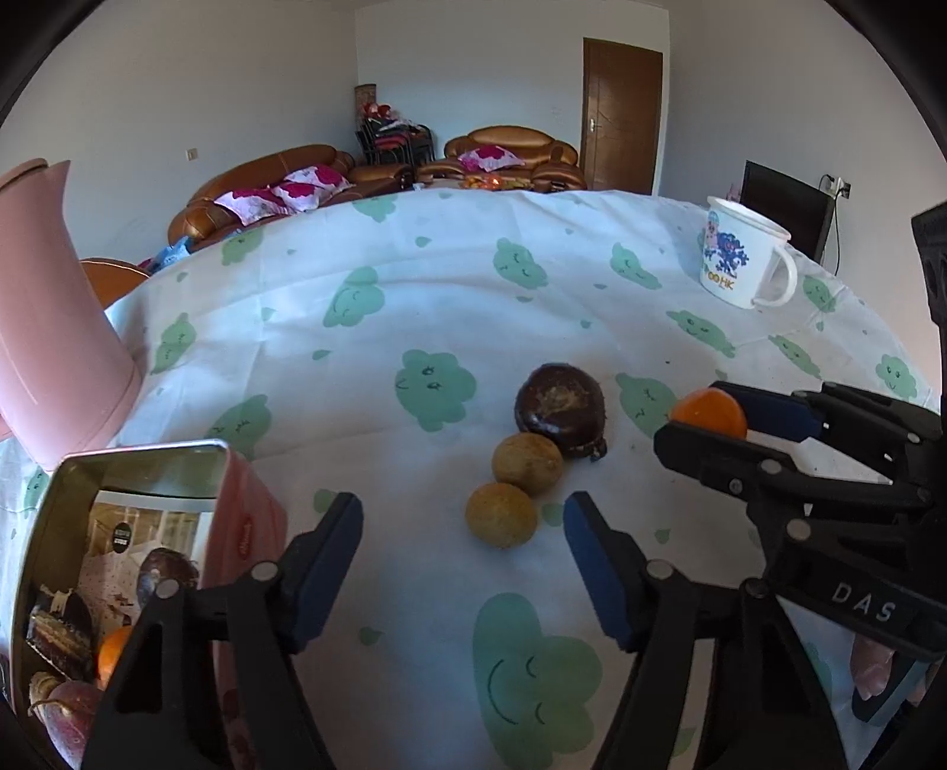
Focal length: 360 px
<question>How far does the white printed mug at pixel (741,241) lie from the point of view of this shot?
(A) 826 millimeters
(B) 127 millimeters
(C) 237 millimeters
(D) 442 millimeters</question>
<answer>(C) 237 millimeters</answer>
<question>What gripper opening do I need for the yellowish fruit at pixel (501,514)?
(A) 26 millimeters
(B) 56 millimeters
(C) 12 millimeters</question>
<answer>(A) 26 millimeters</answer>
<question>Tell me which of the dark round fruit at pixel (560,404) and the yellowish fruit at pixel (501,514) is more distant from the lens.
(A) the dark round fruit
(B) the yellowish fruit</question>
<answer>(A) the dark round fruit</answer>
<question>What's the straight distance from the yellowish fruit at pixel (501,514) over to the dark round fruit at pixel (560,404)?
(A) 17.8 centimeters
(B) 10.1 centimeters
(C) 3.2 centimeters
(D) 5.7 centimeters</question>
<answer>(D) 5.7 centimeters</answer>
